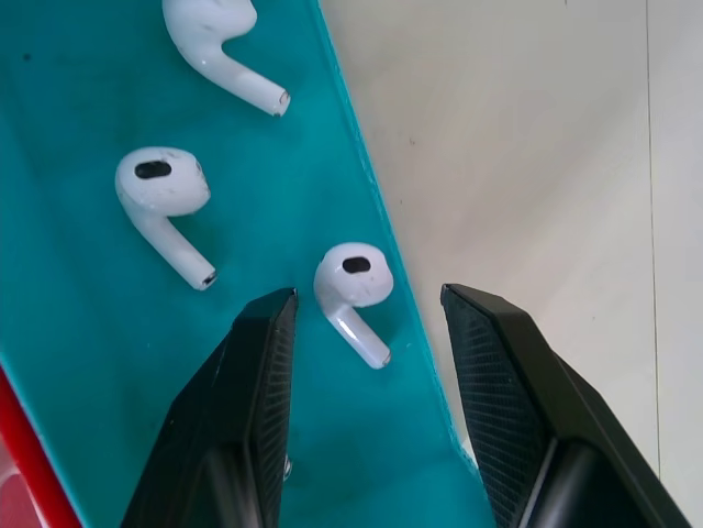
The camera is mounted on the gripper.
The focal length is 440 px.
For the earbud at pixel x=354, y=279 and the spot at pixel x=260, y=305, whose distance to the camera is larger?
I think the earbud at pixel x=354, y=279.

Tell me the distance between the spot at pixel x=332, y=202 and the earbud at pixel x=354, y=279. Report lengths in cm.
roughly 2.5 centimeters

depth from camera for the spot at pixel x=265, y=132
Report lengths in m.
Roughly 0.114 meters.

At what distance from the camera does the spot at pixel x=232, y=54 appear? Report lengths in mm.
Roughly 108 millimeters from the viewpoint.

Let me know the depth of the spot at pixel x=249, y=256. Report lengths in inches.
Somewhere near 4.6 inches.

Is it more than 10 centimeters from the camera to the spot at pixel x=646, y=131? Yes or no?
yes

